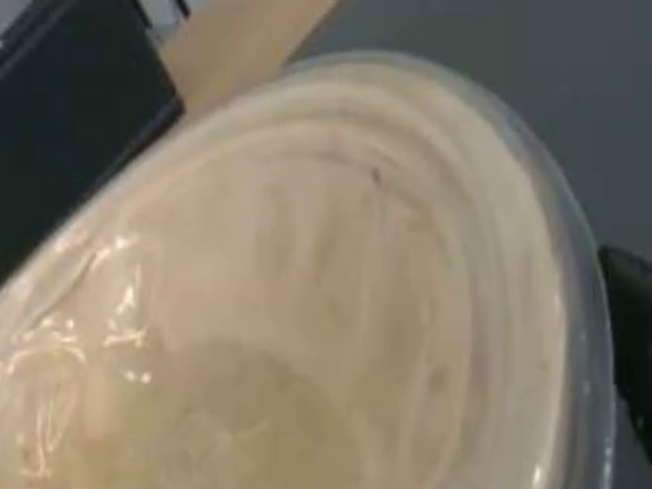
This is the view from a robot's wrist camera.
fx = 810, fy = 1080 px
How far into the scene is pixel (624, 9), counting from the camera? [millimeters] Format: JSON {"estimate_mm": 301}
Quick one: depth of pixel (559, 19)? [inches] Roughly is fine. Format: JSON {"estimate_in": 13}
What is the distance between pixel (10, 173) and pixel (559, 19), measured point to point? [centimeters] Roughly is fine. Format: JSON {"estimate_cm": 33}
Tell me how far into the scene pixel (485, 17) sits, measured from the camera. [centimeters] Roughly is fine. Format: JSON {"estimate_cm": 35}
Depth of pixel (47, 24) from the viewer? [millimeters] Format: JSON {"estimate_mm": 480}
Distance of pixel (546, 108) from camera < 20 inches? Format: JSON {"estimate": true}
